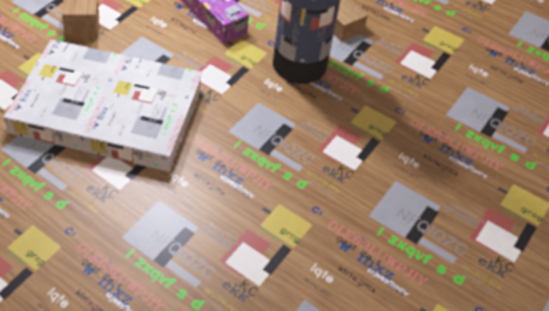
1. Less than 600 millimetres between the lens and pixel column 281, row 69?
no
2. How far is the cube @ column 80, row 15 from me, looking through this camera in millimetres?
Along the camera's viewing axis, the cube @ column 80, row 15 is 1040 millimetres out.
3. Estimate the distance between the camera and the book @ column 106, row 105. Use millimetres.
Relative to the camera, the book @ column 106, row 105 sits at a depth of 960 millimetres.
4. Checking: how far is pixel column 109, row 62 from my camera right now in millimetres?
In camera coordinates, pixel column 109, row 62 has a depth of 1008 millimetres.
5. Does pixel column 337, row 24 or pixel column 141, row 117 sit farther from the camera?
Of pixel column 337, row 24 and pixel column 141, row 117, the more remote from the camera is pixel column 337, row 24.
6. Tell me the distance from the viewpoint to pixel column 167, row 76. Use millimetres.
Seen from the camera, pixel column 167, row 76 lies at a depth of 1002 millimetres.
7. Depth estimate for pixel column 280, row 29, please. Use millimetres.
In camera coordinates, pixel column 280, row 29 has a depth of 1010 millimetres.
